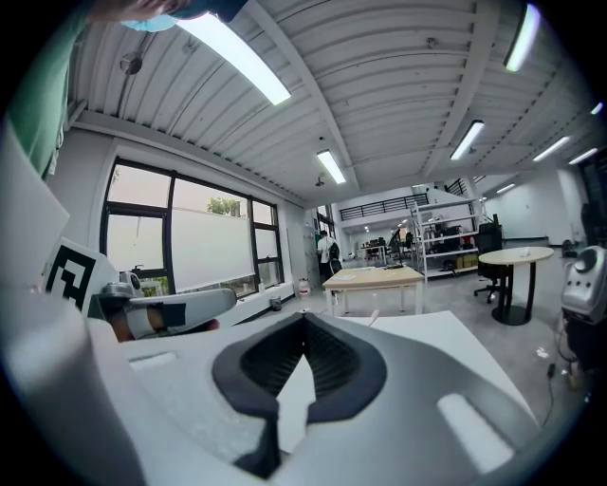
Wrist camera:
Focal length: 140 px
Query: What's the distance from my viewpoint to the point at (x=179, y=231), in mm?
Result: 1717 millimetres
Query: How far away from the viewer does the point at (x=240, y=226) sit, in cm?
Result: 282 centimetres
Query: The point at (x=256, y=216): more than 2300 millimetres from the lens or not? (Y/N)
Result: Y
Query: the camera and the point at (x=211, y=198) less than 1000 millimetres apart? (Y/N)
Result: N
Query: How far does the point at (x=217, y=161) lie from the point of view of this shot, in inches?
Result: 77 inches
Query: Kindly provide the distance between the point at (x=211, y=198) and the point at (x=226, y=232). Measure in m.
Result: 0.67 metres
